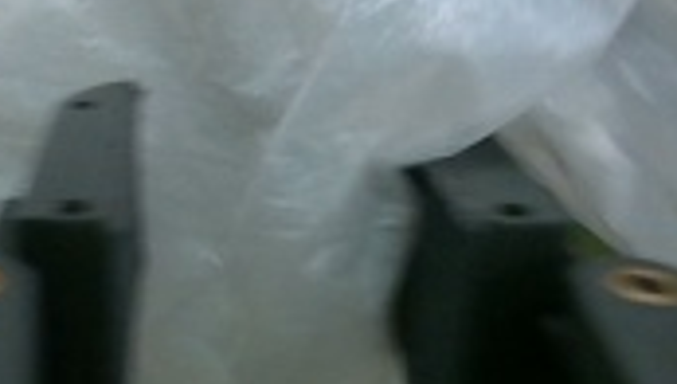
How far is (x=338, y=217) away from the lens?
0.342 feet

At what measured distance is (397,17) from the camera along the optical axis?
0.119m

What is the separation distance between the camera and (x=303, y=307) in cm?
11.0

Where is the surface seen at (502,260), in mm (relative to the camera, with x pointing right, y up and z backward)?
(16, -7, -87)

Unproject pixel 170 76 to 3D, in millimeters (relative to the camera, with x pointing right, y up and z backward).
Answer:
(-24, 17, -120)

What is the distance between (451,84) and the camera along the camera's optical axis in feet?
0.361

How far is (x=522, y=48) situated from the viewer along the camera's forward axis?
12.2 cm

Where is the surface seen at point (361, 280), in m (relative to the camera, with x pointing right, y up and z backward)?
(0.002, -0.011, -0.107)

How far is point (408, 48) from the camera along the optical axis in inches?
4.66

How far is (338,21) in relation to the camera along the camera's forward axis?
0.120m

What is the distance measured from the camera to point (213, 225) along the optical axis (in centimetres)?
12.1

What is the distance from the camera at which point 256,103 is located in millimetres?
126
